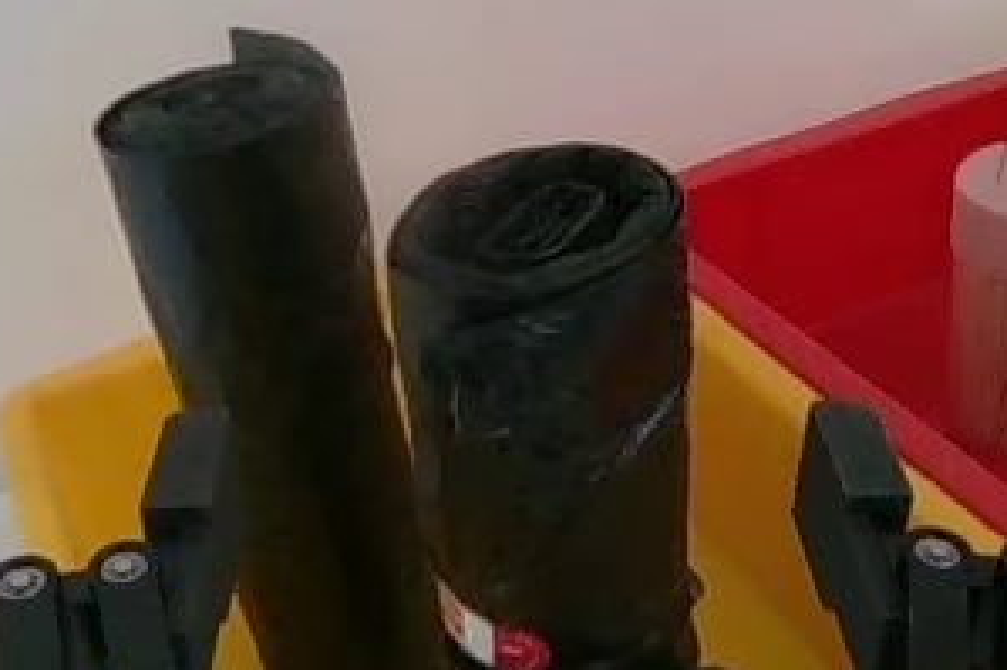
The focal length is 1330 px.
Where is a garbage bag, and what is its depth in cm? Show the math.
Position in the image: (543, 402)
Edges: (416, 467), (690, 428)
Size in pixels = sqrt((690 - 416)**2 + (467 - 428)**2) = 277 px
True size ~ 4.4 cm
Distance = focal length * true size / size in pixels = 1330 * 4.4 / 277 = 21.1 cm
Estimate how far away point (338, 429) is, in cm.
27.8
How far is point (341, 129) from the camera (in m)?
0.26
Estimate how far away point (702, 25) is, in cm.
48.3
